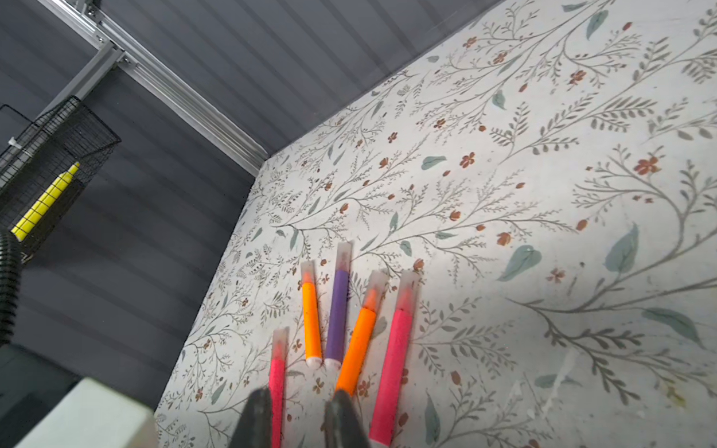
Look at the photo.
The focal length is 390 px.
### Estimate the distance that separates the spot at x=168, y=349 and the spot at x=116, y=4.
(a) 35.2 inches
(b) 51.8 inches
(c) 76.3 inches
(d) 23.9 inches
(d) 23.9 inches

### Need depth of the spot at x=611, y=100 from the camera.
(a) 112.8 inches
(b) 12.6 inches
(c) 54.4 inches
(d) 26.2 inches
(b) 12.6 inches

### How do the spot at x=168, y=349 and the spot at x=298, y=284 compare, which is closer to the camera?
(a) the spot at x=298, y=284
(b) the spot at x=168, y=349
(a) the spot at x=298, y=284

### What's the distance to the spot at x=704, y=320 from the camera position?
(a) 13.7 inches
(b) 8.7 inches
(b) 8.7 inches

### For the spot at x=338, y=23 and the spot at x=652, y=54, whose distance to the camera is larger?
(a) the spot at x=338, y=23
(b) the spot at x=652, y=54
(a) the spot at x=338, y=23

### Can you tell how far the spot at x=116, y=4 is from the camera?
(a) 8.2 inches
(b) 25.3 inches
(c) 44.4 inches
(d) 14.4 inches
(b) 25.3 inches

### Using depth, how far is the spot at x=652, y=54 from the spot at x=298, y=284?
(a) 15.4 inches
(b) 28.6 inches
(a) 15.4 inches

